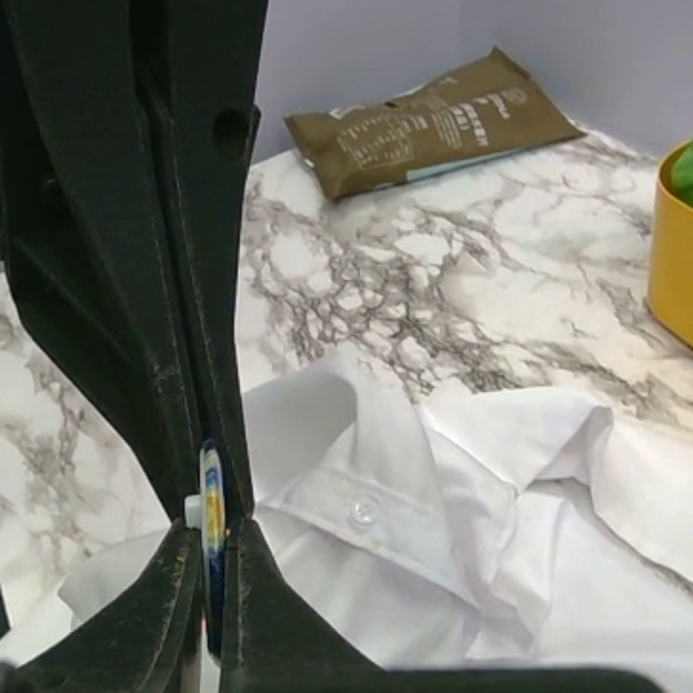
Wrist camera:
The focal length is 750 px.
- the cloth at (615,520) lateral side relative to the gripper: right
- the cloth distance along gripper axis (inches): 6.9
